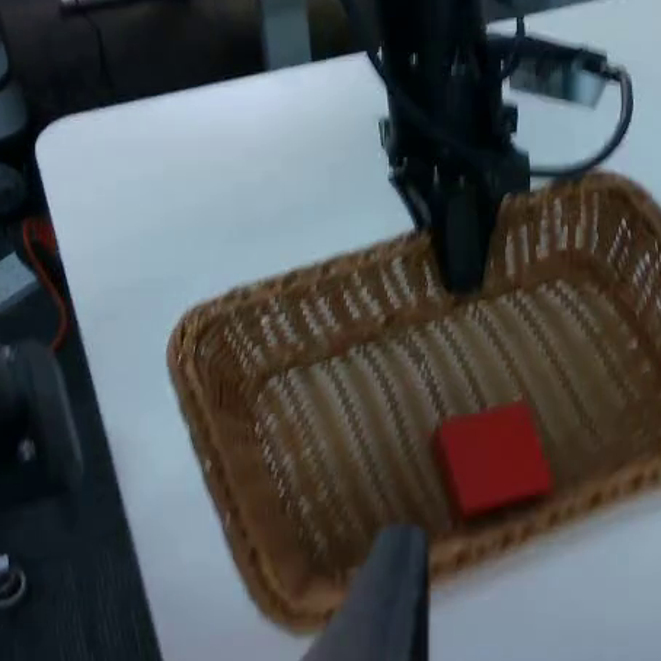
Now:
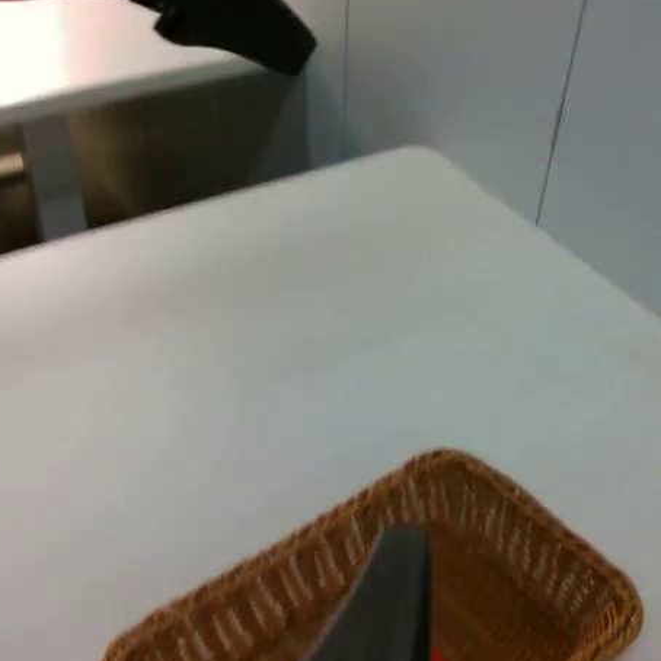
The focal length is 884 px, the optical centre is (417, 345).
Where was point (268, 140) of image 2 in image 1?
out of view
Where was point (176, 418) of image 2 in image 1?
hidden
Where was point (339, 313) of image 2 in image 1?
hidden
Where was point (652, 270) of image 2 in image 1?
out of view
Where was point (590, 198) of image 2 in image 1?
out of view
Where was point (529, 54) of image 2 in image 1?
out of view
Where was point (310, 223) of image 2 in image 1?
hidden
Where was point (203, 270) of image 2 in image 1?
hidden
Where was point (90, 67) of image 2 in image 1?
out of view
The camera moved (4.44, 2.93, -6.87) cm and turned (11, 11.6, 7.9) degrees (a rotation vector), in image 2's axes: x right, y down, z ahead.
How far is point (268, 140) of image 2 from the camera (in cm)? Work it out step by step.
Same point in image 1: out of view, so can't triangulate
Estimated depth ≈ 155.3 cm
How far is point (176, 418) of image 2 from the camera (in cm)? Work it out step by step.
Same point in image 1: hidden, so can't triangulate
Estimated depth ≈ 73.3 cm
